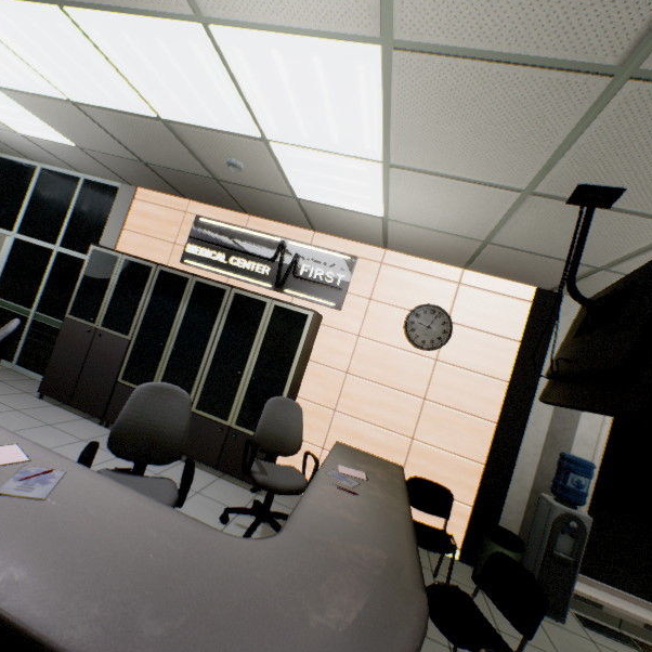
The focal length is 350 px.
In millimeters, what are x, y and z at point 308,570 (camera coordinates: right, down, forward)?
(-89, 1209, 1722)

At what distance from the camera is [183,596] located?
52.2 inches

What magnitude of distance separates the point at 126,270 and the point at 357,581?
4450 mm

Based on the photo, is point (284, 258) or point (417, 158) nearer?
point (417, 158)

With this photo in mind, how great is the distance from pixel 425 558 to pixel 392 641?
2.76 meters

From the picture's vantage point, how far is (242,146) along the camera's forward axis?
3.01 meters

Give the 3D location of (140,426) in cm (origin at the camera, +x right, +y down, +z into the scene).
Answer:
(-134, 72, 247)

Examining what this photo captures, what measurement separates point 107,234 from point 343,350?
4067mm

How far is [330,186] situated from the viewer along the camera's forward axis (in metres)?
3.24

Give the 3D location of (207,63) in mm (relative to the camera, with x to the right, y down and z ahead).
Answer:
(-732, -1620, 2111)

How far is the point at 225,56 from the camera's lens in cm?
201

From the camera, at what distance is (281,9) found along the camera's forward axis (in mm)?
1606

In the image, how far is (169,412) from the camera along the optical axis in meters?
2.59

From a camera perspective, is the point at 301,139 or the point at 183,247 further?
the point at 183,247

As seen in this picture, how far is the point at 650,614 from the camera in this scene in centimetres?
372

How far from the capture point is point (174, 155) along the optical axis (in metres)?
3.64

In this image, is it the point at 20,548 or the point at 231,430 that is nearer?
the point at 20,548

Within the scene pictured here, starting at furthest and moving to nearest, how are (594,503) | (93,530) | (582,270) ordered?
(594,503)
(582,270)
(93,530)

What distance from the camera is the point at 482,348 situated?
13.9 ft

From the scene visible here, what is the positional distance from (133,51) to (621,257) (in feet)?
12.9

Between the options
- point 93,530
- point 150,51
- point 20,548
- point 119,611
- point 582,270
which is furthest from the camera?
point 582,270

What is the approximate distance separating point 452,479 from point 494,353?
5.15 ft

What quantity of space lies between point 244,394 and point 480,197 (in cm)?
314
